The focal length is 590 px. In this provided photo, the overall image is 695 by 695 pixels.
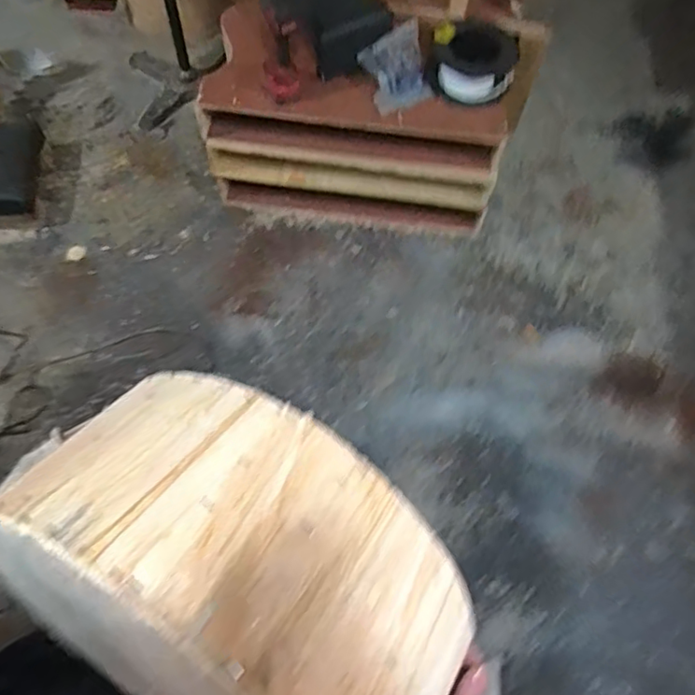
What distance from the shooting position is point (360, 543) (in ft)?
1.108

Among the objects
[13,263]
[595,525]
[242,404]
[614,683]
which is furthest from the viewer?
[13,263]

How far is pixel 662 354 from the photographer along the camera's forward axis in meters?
1.588

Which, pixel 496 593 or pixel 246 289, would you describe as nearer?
pixel 496 593

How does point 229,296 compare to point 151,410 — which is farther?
point 229,296

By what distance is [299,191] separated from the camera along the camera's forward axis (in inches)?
66.31

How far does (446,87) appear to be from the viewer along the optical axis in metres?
1.461

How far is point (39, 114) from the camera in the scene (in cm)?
191.5

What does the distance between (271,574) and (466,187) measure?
56.84 inches

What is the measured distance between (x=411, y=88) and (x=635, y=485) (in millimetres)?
1124

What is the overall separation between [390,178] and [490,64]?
36.7 cm

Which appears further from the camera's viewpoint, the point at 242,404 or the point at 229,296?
the point at 229,296

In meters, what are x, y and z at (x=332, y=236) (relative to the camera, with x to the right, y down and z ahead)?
(-0.045, -0.320, 1.698)

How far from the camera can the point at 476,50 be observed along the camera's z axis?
1.418 meters

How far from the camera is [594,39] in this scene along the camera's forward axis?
200.1 centimetres

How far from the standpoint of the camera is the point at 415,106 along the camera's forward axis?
1470 millimetres

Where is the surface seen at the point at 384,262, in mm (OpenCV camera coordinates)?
(105, -244, 1679)

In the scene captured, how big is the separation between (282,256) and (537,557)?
102.1 centimetres

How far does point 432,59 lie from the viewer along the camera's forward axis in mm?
1450

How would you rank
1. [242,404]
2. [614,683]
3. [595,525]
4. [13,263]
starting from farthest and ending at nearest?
[13,263] → [595,525] → [614,683] → [242,404]

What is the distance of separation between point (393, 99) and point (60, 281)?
1.005m

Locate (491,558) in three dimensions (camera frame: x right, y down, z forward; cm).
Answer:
(33.3, 48.6, 135.6)

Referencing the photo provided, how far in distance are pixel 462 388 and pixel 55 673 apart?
122.7 centimetres
